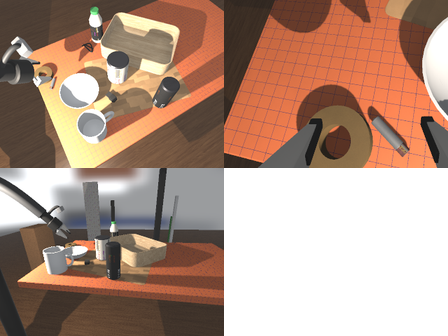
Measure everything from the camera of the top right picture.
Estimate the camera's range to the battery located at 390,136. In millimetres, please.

197 mm

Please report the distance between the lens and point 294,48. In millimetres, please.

273 mm

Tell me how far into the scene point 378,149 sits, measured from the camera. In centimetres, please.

20.8 cm

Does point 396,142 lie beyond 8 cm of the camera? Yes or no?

yes

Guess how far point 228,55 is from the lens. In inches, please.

56.6 in

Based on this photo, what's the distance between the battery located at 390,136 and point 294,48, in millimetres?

161 mm

